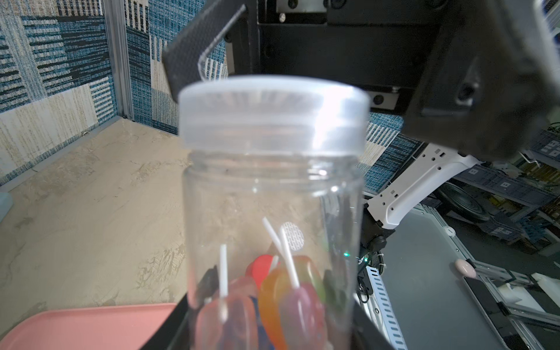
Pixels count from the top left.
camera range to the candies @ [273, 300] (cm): 5.4
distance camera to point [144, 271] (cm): 35.0
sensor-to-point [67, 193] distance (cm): 40.6
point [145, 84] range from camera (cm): 61.7
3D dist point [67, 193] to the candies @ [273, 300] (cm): 55.0
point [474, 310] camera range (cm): 51.9
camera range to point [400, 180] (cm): 40.3
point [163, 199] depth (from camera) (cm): 46.5
